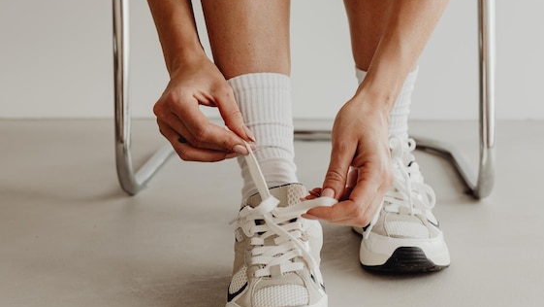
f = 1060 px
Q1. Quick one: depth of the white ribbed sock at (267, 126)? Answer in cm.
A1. Roughly 120.4 cm.

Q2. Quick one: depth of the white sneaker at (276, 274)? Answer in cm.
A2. Roughly 114.8 cm.

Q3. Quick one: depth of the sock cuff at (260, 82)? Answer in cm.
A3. Roughly 119.4 cm.

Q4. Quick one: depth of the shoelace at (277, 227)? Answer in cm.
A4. Roughly 115.7 cm.

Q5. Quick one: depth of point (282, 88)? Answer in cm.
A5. Roughly 121.3 cm.

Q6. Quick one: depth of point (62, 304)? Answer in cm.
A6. Roughly 123.5 cm.

